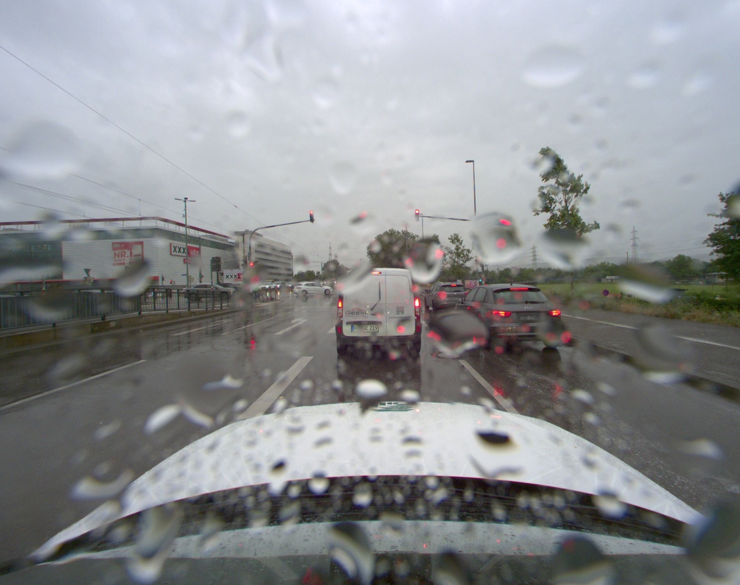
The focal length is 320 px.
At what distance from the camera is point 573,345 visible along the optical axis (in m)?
6.46

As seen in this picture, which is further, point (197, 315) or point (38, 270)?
point (38, 270)

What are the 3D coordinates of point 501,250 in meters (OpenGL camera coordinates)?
(9.50, 2.98, -22.59)

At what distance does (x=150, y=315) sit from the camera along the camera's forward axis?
11.8 metres

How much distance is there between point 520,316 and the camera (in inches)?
254

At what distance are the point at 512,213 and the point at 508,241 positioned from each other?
1.93m

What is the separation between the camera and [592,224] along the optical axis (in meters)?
15.1

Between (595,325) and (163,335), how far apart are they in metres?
14.4

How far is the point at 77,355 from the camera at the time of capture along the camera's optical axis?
29.8 feet

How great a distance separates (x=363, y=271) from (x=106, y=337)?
7944 mm

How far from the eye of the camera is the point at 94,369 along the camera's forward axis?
31.6ft

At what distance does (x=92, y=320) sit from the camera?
9900 mm

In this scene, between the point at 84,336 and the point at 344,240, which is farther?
the point at 84,336

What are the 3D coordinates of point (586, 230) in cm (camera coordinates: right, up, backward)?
(1069, 299, -1528)

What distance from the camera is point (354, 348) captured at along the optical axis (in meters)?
6.29

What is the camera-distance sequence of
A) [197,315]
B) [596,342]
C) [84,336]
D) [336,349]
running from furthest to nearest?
[197,315] → [84,336] → [596,342] → [336,349]

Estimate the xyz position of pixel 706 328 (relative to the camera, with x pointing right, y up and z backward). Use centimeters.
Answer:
(806, -84, -738)

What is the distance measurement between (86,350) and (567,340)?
12.4 metres

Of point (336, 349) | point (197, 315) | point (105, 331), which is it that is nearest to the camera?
point (336, 349)

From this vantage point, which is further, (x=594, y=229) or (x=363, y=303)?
(x=594, y=229)

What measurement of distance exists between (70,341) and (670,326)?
15187 mm

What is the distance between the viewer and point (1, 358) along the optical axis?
689cm

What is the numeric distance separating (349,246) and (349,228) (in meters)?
0.36
